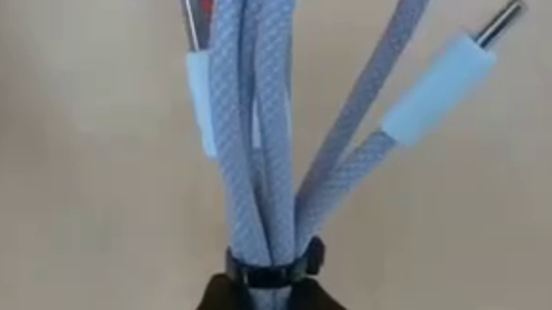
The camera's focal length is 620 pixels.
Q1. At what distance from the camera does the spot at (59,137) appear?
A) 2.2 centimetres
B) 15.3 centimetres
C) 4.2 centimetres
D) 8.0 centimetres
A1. B)

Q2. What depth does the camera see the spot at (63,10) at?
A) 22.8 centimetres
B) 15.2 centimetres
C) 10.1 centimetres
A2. B)

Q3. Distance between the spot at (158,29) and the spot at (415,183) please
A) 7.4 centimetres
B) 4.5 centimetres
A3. A)

